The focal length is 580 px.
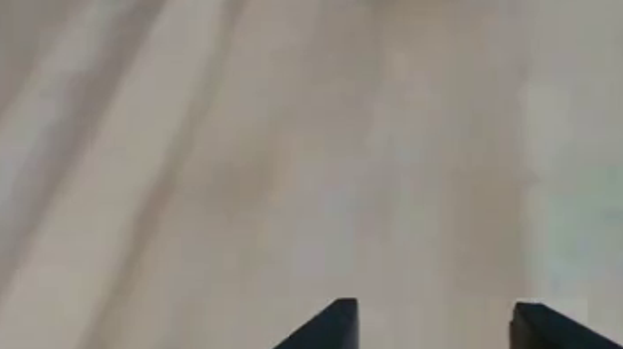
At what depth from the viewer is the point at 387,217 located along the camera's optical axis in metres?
0.295

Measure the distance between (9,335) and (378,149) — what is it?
0.648 ft

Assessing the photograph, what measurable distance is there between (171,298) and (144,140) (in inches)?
3.75

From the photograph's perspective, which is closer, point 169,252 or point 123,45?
point 169,252

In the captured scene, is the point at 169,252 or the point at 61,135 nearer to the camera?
the point at 169,252

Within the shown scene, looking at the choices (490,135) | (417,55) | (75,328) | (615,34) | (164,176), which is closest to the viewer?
(75,328)

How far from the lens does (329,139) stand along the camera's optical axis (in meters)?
0.327

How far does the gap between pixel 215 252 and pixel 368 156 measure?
0.332 feet

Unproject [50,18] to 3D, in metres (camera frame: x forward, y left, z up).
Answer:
(0.370, 0.155, 0.092)

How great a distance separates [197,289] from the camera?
26.0 centimetres

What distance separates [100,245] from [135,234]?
0.016 metres

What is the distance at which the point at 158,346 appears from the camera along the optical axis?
0.791 ft

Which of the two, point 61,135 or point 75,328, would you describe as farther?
point 61,135

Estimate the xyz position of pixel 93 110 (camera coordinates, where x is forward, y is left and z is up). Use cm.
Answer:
(32.4, 11.5, 3.3)

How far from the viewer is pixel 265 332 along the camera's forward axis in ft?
0.815

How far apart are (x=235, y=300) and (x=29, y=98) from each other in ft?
0.542

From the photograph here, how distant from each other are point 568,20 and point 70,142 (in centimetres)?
35.8

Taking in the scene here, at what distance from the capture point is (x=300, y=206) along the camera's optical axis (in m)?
0.295

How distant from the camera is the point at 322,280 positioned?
0.878 ft

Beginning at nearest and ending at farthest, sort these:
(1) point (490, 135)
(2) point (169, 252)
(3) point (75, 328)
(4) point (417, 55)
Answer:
(3) point (75, 328)
(2) point (169, 252)
(1) point (490, 135)
(4) point (417, 55)

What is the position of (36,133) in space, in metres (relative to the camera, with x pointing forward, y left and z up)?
(0.310, 0.139, 0.020)

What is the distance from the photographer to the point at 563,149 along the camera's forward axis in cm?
33.9

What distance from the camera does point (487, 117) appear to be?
13.86 inches
